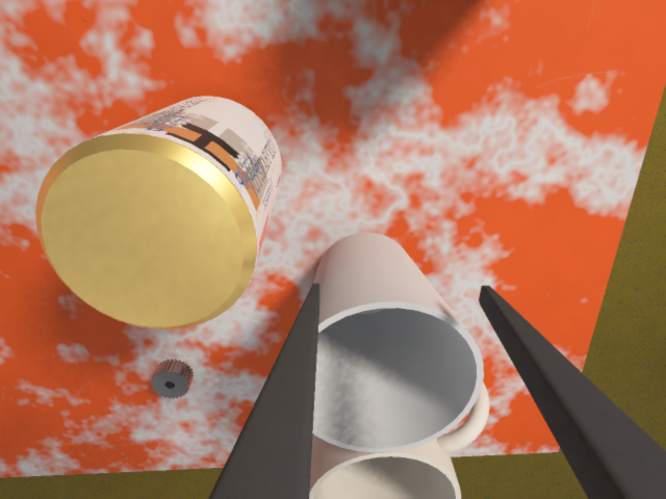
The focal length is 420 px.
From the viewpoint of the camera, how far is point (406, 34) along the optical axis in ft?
0.70

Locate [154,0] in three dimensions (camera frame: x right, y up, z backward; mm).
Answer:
(-87, 121, -205)

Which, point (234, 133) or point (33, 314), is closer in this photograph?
point (234, 133)

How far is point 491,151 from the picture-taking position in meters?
0.24

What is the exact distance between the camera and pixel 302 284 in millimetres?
277

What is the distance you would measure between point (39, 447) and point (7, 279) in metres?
0.16

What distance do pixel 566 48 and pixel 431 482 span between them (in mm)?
264

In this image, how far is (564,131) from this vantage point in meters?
0.24

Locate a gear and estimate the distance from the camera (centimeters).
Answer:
(172, 378), 29.4 centimeters

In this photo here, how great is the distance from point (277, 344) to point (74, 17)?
221mm

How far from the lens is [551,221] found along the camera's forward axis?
26.2 centimetres

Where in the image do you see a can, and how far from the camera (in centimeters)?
[162, 212], 13.7 centimeters

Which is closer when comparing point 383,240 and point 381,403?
point 381,403

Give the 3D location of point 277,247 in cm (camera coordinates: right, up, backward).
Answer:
(-3.5, 0.1, -26.5)

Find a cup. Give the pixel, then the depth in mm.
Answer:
(387,351), 253 mm

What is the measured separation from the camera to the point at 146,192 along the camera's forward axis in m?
0.13

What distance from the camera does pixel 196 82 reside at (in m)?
0.22

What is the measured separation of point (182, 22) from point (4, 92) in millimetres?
103

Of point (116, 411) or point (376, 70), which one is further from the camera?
point (116, 411)

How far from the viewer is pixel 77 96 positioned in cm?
22.3
